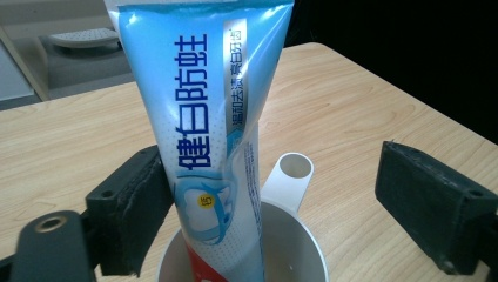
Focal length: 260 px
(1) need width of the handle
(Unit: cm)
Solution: Approximately 2 centimeters.
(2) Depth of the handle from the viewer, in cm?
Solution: Approximately 14 centimeters.
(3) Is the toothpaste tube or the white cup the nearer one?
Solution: The toothpaste tube.
